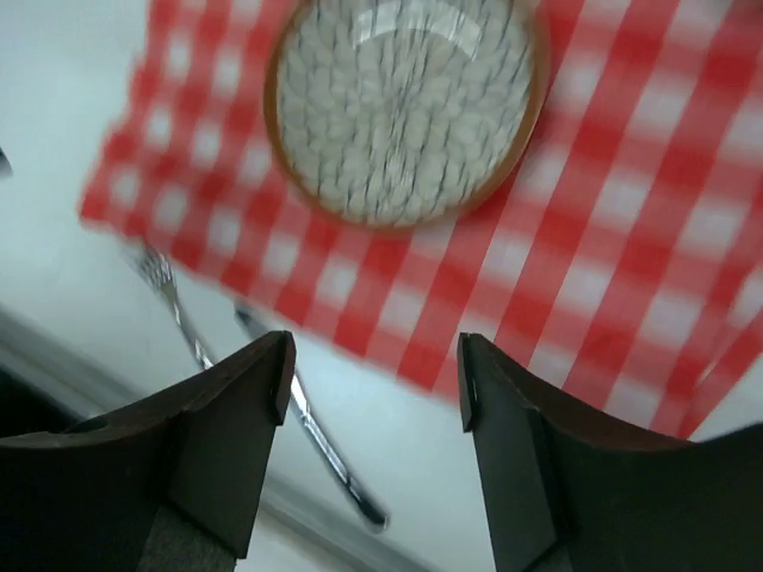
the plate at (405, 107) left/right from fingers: 1.5 centimetres to the right
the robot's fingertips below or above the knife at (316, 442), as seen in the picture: above
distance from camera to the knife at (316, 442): 40.1 centimetres
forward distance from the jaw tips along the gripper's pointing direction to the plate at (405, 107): 25.2 centimetres
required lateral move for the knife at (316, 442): left
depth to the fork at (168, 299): 44.2 centimetres
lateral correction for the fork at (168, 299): left
